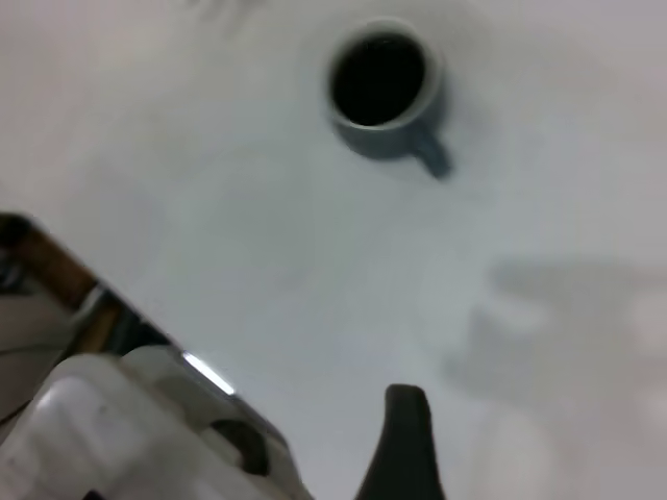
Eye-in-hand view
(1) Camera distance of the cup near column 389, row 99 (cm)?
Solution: 47.9 cm
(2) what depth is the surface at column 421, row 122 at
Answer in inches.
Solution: 17.8 in
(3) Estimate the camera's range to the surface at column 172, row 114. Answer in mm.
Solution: 585 mm
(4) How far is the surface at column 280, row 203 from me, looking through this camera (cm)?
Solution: 55.6 cm
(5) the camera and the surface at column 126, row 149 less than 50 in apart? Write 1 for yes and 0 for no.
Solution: 1
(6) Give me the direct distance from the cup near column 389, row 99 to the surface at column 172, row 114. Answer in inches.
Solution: 8.6 in
